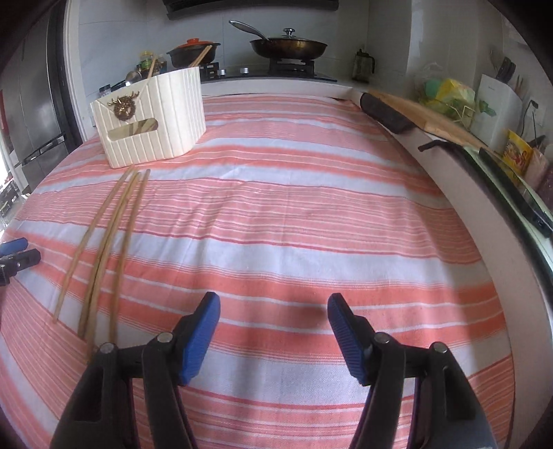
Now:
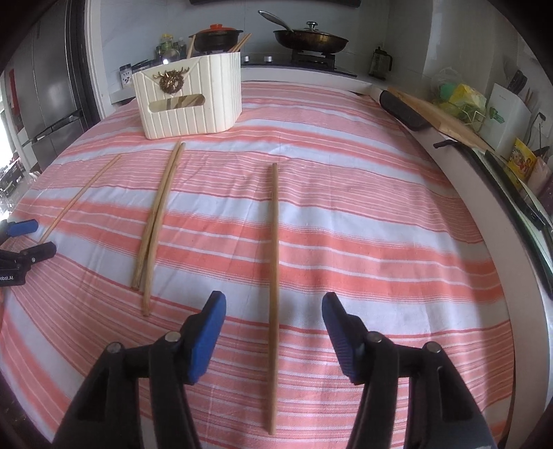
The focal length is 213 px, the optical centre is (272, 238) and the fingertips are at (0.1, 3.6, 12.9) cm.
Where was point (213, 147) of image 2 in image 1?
[166, 175]
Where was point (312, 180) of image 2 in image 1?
[264, 208]
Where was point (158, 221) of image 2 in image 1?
[103, 264]
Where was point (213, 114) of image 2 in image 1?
[168, 138]
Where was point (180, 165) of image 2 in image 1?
[131, 199]
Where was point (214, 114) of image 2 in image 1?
[169, 138]
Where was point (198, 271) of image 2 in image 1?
[133, 323]
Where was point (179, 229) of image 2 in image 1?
[119, 274]
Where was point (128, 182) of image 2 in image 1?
[86, 219]
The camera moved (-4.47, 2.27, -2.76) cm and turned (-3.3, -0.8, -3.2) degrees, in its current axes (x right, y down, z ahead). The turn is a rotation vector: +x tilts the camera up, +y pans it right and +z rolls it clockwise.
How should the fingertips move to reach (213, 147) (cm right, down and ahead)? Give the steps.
Match in image 1: (166, 175)
Lens distortion: too large to triangulate
Estimated depth ≈ 25.8 cm
Right of the camera ≈ -8.0 cm
Down from the camera ≈ -12.2 cm
Offset = (right, down, depth) - fingertips = (-8.0, -12.2, 25.8) - (0.1, 3.6, 12.9) = (-8.1, -15.8, 12.9) cm
Between the fingers? no
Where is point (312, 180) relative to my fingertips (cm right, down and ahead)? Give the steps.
Match in image 1: (264, 208)
Lens distortion: small
Corrected for the turn = (264, 208) rotated by (3.3, 0.8, 3.2) degrees = (269, 195)
Shift in x = 269 - 312 = -43 px
Pixels from centre = 269 - 272 = -3 px
Depth = (focal length × move right - pixels from centre × move ahead) / shift = (213 × (-4.47) - (-3) × (-2.76)) / (-43) = (-952.11 - 8.28) / (-43) = -960.39 / (-43) = 22.3 cm
Right of the camera ≈ 4.3 cm
Down from the camera ≈ -6.3 cm
Offset = (right, down, depth) - fingertips = (4.3, -6.3, 22.3) - (0.1, 3.6, 12.9) = (4.2, -9.9, 9.4) cm
Between the fingers? no
